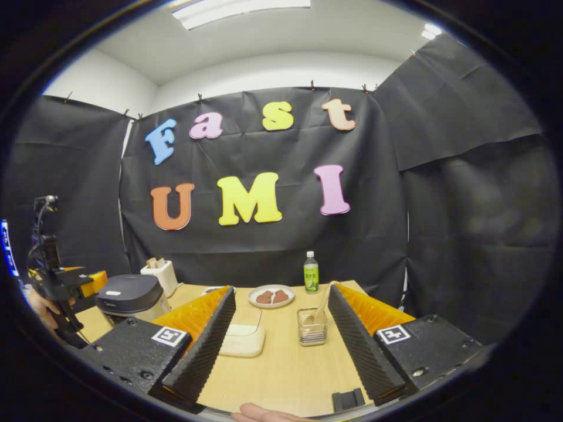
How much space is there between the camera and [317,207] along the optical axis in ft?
3.155

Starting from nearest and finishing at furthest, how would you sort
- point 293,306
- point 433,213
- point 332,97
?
1. point 293,306
2. point 433,213
3. point 332,97

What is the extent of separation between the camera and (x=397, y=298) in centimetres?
89.9

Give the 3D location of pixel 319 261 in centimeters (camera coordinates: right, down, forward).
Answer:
(20.5, 30.8, 96.2)

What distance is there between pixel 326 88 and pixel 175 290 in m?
1.673

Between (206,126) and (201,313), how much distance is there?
1211mm

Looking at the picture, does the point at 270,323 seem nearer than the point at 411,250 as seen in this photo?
Yes

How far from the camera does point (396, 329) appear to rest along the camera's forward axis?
0.197 feet

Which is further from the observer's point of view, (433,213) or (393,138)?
(393,138)

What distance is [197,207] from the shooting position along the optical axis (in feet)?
3.243

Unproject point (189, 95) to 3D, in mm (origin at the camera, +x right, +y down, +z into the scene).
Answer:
(-978, -1428, 1460)

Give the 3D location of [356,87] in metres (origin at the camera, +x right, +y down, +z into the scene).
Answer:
(0.569, -1.051, 1.016)

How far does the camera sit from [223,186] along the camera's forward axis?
100.3 cm

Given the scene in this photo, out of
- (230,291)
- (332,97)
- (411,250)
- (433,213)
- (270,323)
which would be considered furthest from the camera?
(332,97)

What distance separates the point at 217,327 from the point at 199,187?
103.4 cm

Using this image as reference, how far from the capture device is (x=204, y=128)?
3.292ft

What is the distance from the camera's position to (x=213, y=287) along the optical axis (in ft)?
2.718

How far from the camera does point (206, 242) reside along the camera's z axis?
97.4 centimetres

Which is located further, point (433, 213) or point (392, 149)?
point (392, 149)

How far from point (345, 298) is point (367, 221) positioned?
94.1 centimetres

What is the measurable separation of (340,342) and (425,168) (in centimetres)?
91.8

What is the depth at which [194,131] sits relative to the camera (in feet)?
3.272

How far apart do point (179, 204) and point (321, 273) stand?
0.922 metres
